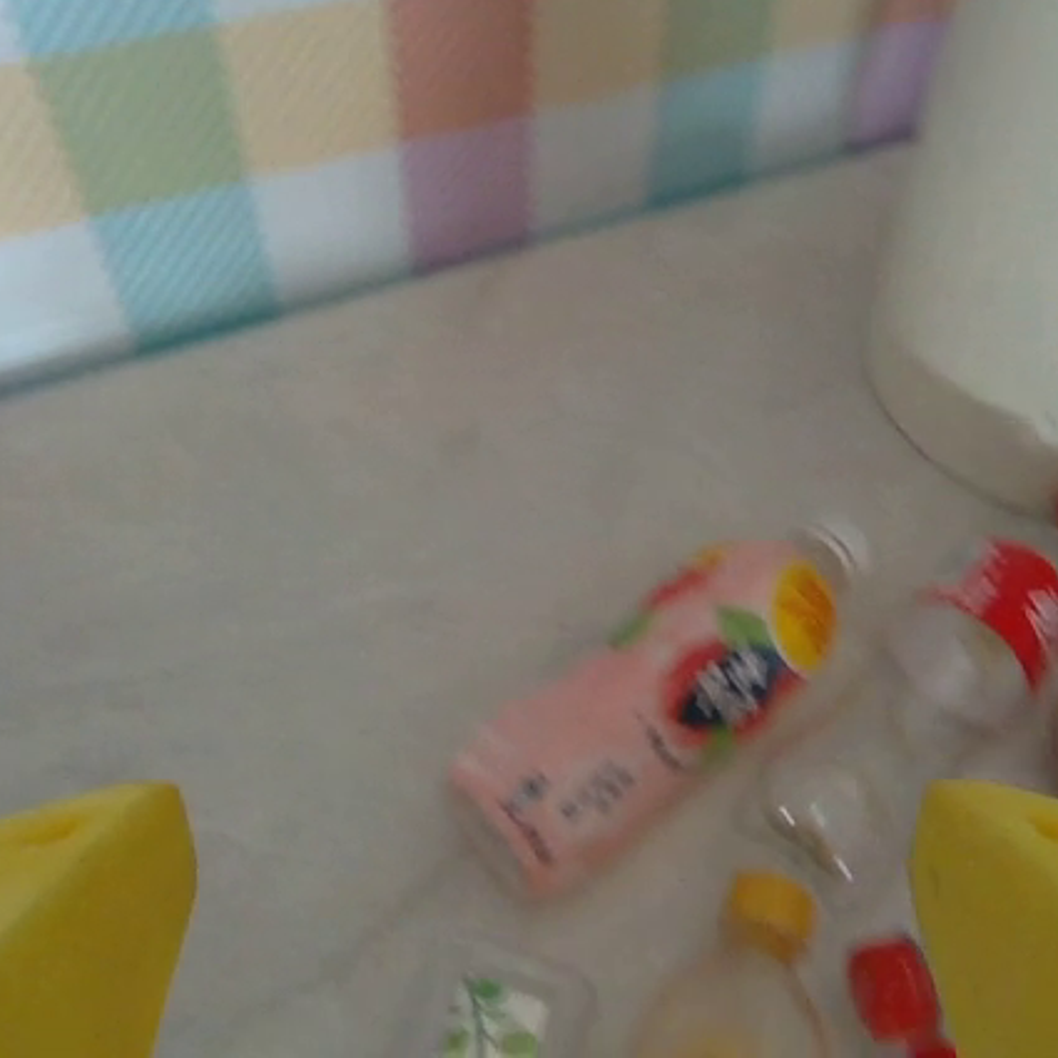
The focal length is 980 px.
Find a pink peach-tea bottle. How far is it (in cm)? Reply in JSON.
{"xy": [561, 782], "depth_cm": 33.6}
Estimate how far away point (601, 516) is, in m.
0.489
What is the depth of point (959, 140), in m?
0.425
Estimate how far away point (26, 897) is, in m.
0.067
